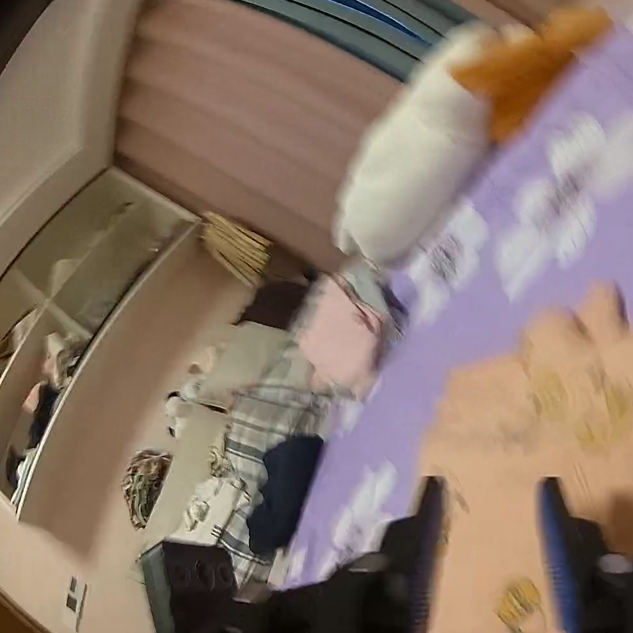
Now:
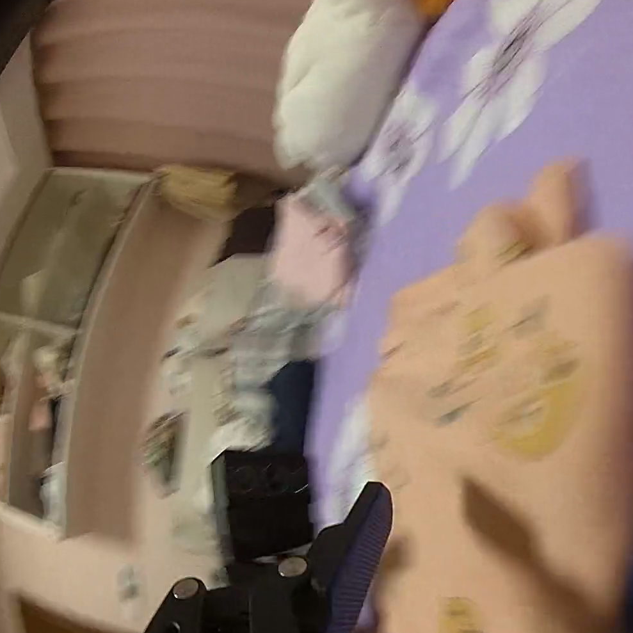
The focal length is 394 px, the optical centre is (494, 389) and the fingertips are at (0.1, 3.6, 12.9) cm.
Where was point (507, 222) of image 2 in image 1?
[569, 314]
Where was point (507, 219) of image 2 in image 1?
[568, 312]
